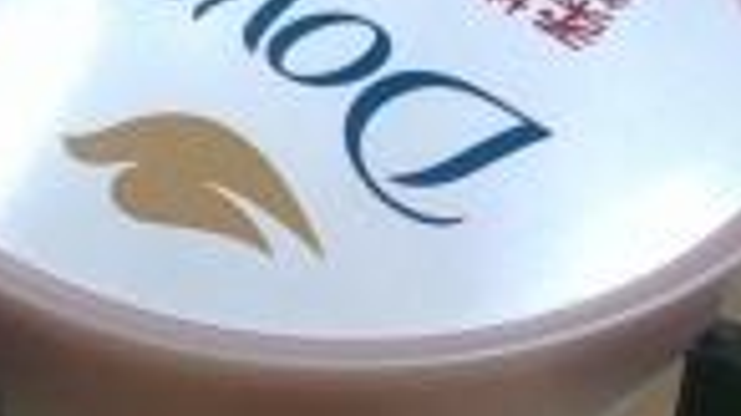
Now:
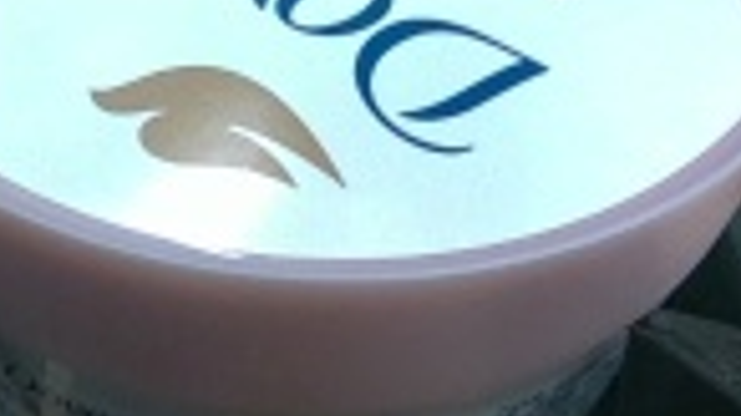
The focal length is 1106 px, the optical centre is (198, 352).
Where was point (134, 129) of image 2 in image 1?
moved
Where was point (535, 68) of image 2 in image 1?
moved
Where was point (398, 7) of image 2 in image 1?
moved
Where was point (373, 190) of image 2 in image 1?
moved
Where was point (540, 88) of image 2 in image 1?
moved
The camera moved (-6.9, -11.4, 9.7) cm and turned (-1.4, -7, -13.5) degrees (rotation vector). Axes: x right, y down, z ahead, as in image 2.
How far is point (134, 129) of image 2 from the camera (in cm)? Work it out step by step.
Match in image 1: it moved, so can't triangulate
Estimated depth ≈ 8.4 cm
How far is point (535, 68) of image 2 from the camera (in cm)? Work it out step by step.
Match in image 1: it moved, so can't triangulate
Estimated depth ≈ 8.7 cm
